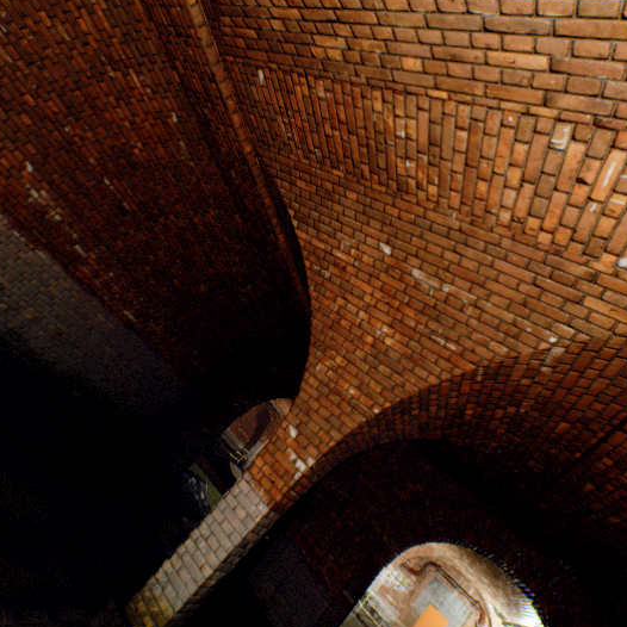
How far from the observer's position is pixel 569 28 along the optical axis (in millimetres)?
1659

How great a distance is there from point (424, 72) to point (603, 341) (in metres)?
2.11

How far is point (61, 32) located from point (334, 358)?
15.7 ft

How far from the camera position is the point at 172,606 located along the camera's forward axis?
342 centimetres

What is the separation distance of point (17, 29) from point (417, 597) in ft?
78.3

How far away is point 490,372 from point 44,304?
6563mm

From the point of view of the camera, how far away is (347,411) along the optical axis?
13.0ft

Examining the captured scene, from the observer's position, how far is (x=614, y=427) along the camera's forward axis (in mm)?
3350

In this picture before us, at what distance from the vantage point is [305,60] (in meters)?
2.90

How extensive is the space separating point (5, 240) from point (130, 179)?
6.40ft

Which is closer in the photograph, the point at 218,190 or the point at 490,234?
the point at 490,234

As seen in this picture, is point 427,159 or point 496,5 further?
point 427,159

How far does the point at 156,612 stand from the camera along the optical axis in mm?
3420

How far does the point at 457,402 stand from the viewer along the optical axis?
12.8 feet

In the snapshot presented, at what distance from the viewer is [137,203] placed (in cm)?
602

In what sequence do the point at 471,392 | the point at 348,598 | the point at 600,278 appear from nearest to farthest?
the point at 600,278 < the point at 471,392 < the point at 348,598

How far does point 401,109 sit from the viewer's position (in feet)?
8.71

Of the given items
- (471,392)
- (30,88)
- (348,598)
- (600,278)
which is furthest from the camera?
(348,598)

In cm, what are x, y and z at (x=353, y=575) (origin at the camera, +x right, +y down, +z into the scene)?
(76, 505, 733)

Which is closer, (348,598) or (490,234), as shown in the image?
(490,234)

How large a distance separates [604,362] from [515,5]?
2.38 metres

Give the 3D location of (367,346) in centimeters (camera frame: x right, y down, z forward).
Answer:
(55, 34, 396)

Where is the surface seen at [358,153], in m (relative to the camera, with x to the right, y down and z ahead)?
(0.37, -1.34, 3.24)
